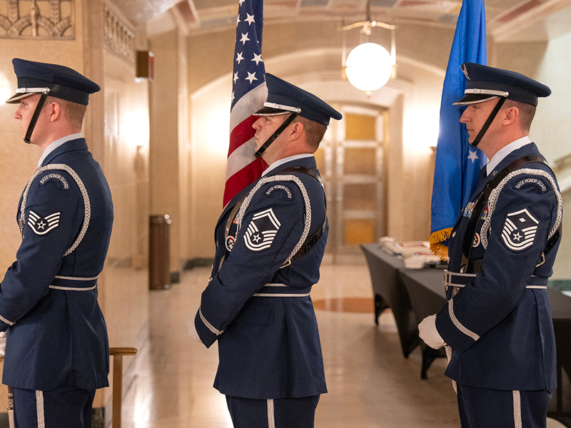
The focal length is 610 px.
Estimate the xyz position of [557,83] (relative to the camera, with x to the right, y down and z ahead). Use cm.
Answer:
(378, -181, 855)

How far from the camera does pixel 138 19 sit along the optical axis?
4.61 metres

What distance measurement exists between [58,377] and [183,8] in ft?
23.6

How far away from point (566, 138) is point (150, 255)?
19.5 ft

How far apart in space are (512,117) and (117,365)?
66.4 inches

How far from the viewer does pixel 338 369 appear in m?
4.87

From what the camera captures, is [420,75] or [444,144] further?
[420,75]

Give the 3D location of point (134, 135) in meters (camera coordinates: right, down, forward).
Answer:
(-1.19, -0.62, 4.80)

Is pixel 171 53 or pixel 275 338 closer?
pixel 275 338

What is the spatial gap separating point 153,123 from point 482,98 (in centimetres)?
723

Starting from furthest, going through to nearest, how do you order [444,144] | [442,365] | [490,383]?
1. [442,365]
2. [444,144]
3. [490,383]

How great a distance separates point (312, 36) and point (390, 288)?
5959 millimetres

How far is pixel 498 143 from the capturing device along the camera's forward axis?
203 cm

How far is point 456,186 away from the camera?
96.5 inches

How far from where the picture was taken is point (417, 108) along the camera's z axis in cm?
1033

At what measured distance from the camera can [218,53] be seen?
996 cm

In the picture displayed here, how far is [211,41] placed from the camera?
9942mm

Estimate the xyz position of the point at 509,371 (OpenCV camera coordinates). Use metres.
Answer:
(0.69, 0.49, 1.91)

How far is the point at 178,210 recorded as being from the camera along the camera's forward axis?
886cm

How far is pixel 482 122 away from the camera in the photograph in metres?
2.03

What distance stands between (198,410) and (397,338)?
2.46 metres

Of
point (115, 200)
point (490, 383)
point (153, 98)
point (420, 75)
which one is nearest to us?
point (490, 383)

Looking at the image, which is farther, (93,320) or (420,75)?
(420,75)
